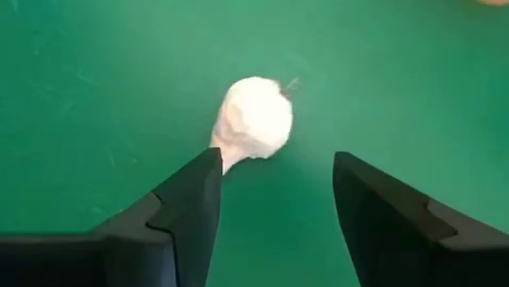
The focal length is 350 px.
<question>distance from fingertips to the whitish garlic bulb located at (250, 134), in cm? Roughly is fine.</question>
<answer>~6 cm.</answer>
